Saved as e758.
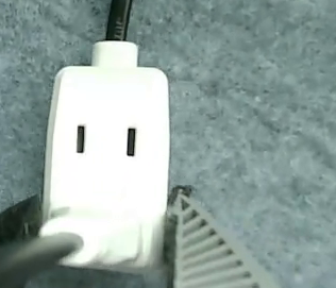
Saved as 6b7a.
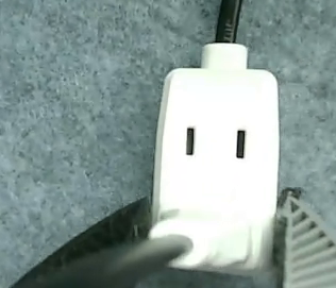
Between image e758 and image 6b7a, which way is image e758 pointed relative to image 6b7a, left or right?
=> right
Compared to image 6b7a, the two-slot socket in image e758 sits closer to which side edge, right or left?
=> left
